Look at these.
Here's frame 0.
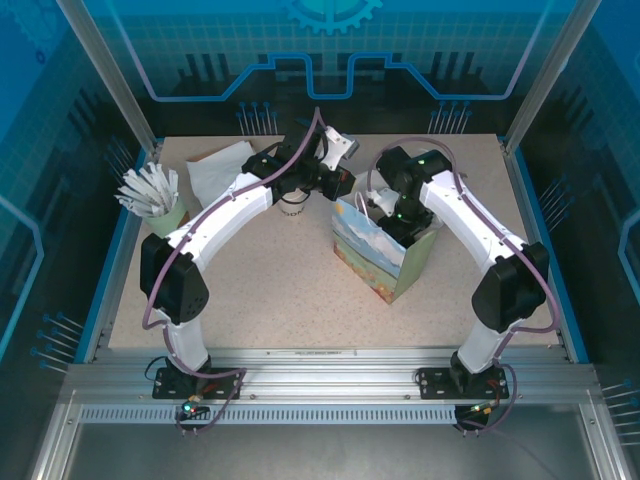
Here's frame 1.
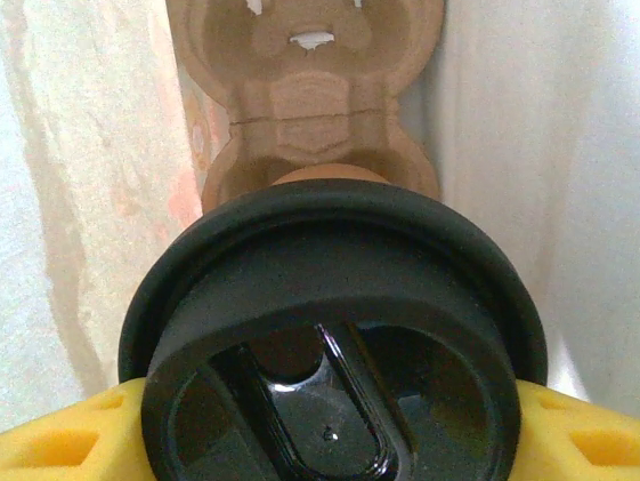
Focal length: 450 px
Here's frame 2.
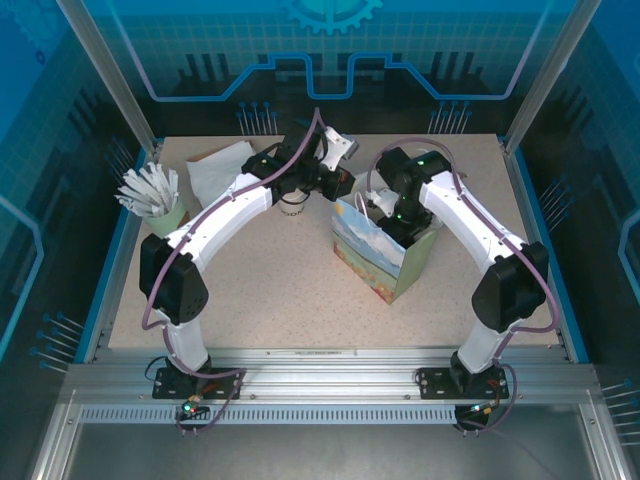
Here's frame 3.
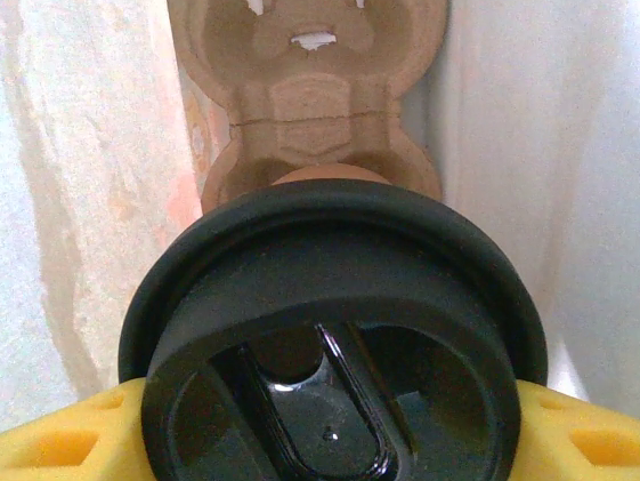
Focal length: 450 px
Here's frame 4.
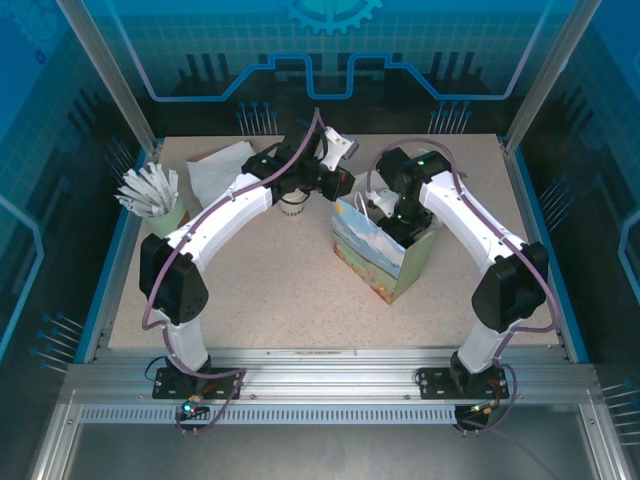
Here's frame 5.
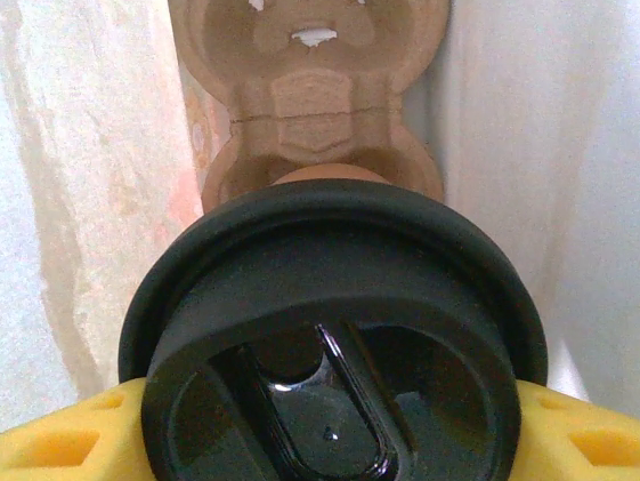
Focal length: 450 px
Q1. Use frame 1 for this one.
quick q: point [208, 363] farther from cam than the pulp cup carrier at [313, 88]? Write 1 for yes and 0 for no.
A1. 0

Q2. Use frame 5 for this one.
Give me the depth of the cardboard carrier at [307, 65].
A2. About 17.6 cm from the camera.

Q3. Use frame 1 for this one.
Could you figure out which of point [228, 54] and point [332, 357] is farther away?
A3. Point [228, 54] sits farther back.

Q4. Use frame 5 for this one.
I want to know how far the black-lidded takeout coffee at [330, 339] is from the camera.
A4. The camera is 7.3 cm from the black-lidded takeout coffee at [330, 339].

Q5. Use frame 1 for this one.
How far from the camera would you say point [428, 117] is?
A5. I'd estimate 20.6 cm.

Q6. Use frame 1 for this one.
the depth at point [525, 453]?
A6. Somewhere near 7.5 cm.

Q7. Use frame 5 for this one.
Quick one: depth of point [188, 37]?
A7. Its depth is about 16.5 cm.

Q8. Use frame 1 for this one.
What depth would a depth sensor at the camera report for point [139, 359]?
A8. Estimated at 9.1 cm.

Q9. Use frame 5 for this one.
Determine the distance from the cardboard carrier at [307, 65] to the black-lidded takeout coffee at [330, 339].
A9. Somewhere around 13.4 cm.

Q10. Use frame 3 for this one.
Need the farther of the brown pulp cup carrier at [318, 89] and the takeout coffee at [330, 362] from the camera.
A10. It would be the brown pulp cup carrier.

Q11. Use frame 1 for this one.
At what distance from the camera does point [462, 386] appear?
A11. 7.4 cm.

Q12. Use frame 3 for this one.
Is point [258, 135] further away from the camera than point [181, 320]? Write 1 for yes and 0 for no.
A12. 1

